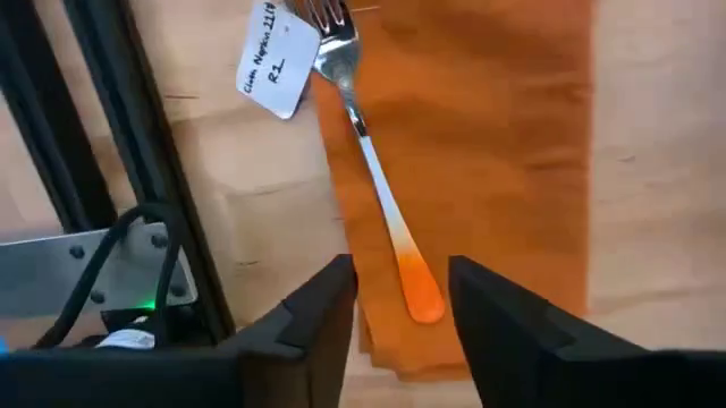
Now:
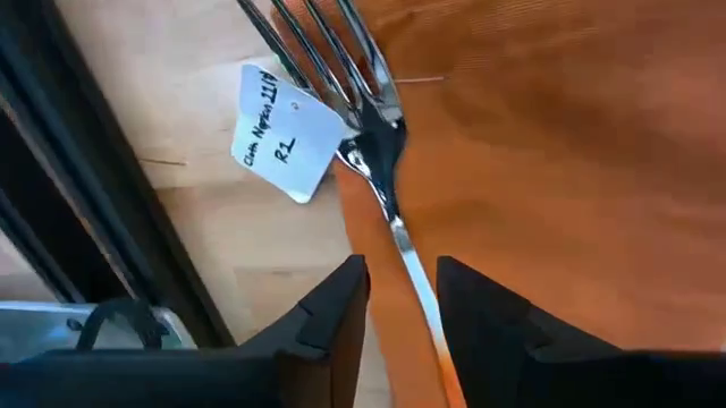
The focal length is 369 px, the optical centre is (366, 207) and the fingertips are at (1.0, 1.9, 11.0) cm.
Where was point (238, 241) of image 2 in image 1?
[233, 166]
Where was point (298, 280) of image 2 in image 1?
[279, 196]
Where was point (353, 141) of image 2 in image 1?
[325, 54]
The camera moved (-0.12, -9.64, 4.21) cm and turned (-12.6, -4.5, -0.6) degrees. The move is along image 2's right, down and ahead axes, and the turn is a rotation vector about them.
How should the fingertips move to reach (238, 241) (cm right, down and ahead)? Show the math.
In image 1: (233, 166)
Lens distortion: small
Without the rotation = (233, 166) rotated by (12.6, 4.5, 0.6) degrees = (260, 81)
Parallax in y = 81 − 241 = -160 px
Pixels from centre = 81 − 207 = -126 px
Depth = (focal length × move down − pixels from centre × move ahead) ÷ parallax = (369 × (-9.64) − (-126) × 4.21) ÷ (-160) = (-3557.16 − (-530.46)) ÷ (-160) = -3026.7 ÷ (-160) = 18.9 cm
Right of the camera = (x − centre x) × depth ÷ focal length = (238 − 366) × 18.9 ÷ 369 = -6.6 cm
Down from the camera = (y − centre y) × depth ÷ focal length = (241 − 207) × 18.9 ÷ 369 = 1.7 cm
Offset = (right, down, depth) − fingertips = (-6.6, 1.7, 18.9) − (1.0, 1.9, 11.0) = (-7.6, -0.2, 7.9) cm
Between the fingers? no
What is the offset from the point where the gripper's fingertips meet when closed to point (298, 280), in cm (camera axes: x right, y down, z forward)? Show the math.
In image 1: (279, 196)
Lens distortion: small
Without the rotation = (279, 196) rotated by (12.6, 4.5, 0.6) degrees = (308, 113)
Parallax in y = 113 − 280 = -167 px
Pixels from centre = 113 − 207 = -94 px
Depth = (focal length × move down − pixels from centre × move ahead) ÷ parallax = (369 × (-9.64) − (-94) × 4.21) ÷ (-167) = (-3557.16 − (-395.74)) ÷ (-167) = -3161.42 ÷ (-167) = 18.9 cm
Right of the camera = (x − centre x) × depth ÷ focal length = (298 − 366) × 18.9 ÷ 369 = -3.5 cm
Down from the camera = (y − centre y) × depth ÷ focal length = (280 − 207) × 18.9 ÷ 369 = 3.7 cm
Offset = (right, down, depth) − fingertips = (-3.5, 3.7, 18.9) − (1.0, 1.9, 11.0) = (-4.5, 1.8, 7.9) cm
Between the fingers? no
